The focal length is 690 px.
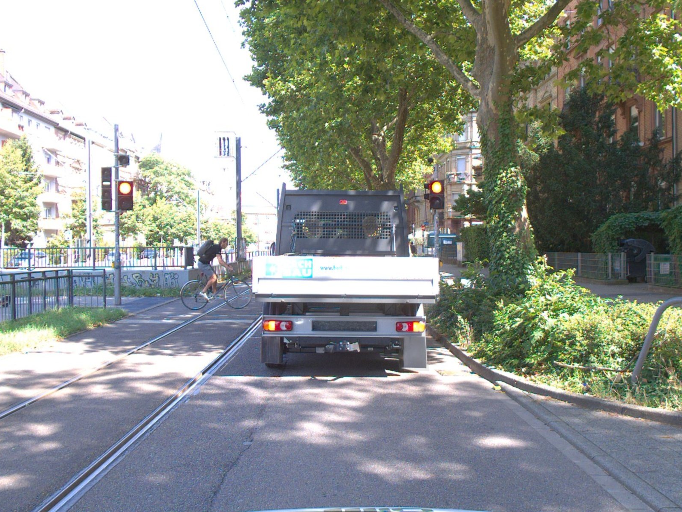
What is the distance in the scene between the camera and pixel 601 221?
89.2ft

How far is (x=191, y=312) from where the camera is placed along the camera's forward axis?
53.8ft

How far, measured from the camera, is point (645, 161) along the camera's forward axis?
89.8 feet

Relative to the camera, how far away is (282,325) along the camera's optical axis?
26.5ft

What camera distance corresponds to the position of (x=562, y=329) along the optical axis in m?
7.68

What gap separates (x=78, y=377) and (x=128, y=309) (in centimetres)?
862

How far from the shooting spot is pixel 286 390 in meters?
7.41

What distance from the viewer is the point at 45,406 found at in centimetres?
673

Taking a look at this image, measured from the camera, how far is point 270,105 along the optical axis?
1229 inches

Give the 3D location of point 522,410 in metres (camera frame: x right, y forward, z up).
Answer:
(1.75, 6.62, -1.41)

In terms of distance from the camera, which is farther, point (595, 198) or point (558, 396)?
point (595, 198)

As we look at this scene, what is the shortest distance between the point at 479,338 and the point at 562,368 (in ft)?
10.1

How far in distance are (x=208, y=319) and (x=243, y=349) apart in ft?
15.9

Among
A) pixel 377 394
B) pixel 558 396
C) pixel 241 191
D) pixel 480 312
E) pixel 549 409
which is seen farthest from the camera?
pixel 241 191

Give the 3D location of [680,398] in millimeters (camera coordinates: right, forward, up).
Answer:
(3072, 6229, -1225)

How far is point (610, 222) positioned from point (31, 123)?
67.0 metres

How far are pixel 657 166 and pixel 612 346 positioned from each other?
73.6ft

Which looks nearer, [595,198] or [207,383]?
[207,383]

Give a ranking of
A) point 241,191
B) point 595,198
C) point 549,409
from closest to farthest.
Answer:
point 549,409 → point 595,198 → point 241,191

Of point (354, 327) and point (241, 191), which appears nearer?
point (354, 327)

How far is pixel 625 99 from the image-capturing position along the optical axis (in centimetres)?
1392

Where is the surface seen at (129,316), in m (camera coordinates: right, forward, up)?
(-4.68, 15.24, -1.27)

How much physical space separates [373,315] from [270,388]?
6.36 ft
